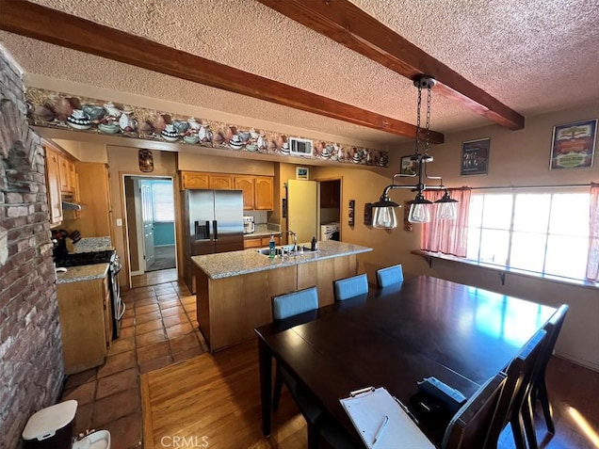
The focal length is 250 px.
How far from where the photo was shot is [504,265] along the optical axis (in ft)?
9.68

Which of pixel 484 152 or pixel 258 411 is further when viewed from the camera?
pixel 484 152

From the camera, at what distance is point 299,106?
2.08 meters

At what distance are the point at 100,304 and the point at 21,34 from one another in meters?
2.09

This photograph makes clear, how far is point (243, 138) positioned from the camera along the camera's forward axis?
2.76 meters

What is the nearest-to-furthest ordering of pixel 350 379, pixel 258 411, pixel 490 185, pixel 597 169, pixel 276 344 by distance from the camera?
pixel 350 379, pixel 276 344, pixel 258 411, pixel 597 169, pixel 490 185

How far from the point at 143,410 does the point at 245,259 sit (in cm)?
156

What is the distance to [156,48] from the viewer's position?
1445 millimetres

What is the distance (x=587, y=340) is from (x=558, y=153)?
72.8 inches

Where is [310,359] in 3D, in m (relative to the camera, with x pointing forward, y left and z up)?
(1.35, -0.06, -0.73)

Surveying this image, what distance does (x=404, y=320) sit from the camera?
1800 millimetres

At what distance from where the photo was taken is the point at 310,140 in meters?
3.28

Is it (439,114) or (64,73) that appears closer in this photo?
(64,73)

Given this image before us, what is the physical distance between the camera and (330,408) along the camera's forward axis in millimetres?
1040

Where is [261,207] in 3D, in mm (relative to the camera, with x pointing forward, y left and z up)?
(5221, 807, 359)

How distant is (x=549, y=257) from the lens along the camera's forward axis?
2690 millimetres

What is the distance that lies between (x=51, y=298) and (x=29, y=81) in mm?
1643

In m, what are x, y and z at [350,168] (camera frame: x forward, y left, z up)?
(4.72, -0.98, 1.06)

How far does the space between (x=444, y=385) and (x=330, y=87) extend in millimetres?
2082

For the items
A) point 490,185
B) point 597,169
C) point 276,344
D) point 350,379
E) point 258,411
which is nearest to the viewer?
point 350,379

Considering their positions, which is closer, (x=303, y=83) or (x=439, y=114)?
(x=303, y=83)

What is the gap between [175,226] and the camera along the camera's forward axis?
4651 millimetres

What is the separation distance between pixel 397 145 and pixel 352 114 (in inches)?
76.1
